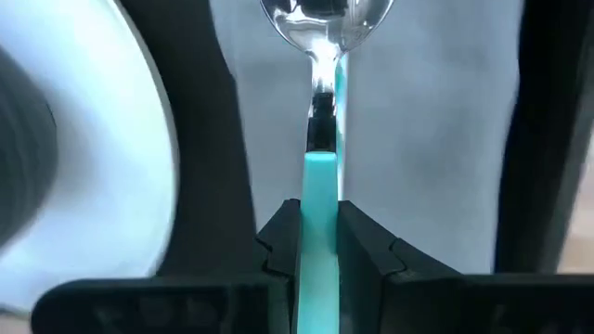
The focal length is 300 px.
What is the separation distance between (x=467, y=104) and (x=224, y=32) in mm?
127

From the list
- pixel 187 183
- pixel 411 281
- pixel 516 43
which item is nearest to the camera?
pixel 411 281

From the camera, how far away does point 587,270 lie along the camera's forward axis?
183 millimetres

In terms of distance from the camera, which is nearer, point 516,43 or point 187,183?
point 516,43

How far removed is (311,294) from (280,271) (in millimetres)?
43

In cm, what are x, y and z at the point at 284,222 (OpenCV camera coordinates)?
(-0.3, 1.6, 8.6)

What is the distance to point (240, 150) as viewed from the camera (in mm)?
173

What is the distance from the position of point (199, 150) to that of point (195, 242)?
2.58 inches

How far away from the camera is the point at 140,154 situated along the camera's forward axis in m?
0.180

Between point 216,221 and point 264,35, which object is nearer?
point 264,35

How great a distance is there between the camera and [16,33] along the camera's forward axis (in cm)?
16.8

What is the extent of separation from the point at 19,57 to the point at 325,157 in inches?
7.68

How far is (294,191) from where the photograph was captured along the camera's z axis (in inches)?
6.88

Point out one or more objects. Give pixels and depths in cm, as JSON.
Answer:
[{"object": "spoon", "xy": [322, 181], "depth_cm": 9.7}]

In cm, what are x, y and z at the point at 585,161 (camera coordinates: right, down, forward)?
(14.3, -0.2, 14.8)

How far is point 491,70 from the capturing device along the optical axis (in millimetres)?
142

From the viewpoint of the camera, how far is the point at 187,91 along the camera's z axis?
0.166m

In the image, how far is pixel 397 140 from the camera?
163 mm
